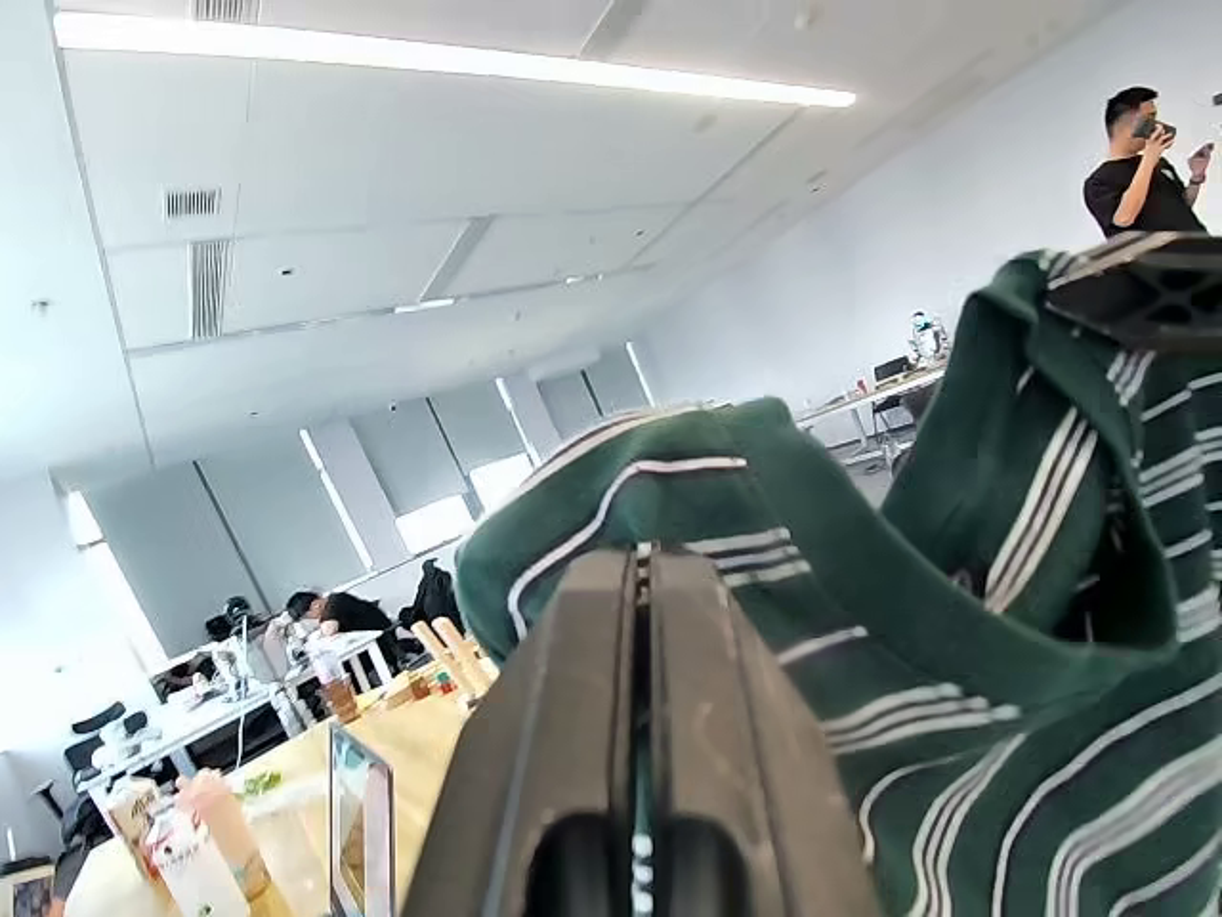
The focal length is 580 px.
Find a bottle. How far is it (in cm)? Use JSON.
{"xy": [184, 851], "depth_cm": 71.7}
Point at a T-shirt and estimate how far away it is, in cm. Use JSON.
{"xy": [999, 648], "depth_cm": 9.0}
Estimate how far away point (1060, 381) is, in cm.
10.6
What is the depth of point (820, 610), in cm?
9.6
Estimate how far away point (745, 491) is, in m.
0.097
